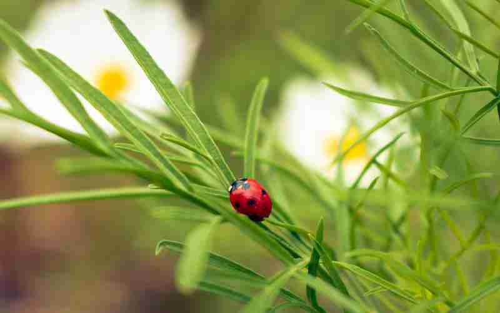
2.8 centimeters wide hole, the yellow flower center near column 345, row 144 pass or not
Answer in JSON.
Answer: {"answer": true}
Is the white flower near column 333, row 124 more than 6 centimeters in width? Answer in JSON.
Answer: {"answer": false}
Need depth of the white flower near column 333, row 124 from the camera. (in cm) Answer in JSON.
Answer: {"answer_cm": 35.3}
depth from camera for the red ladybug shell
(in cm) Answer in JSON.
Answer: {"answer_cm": 14.8}
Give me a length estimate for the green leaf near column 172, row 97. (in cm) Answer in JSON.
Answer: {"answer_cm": 3.0}
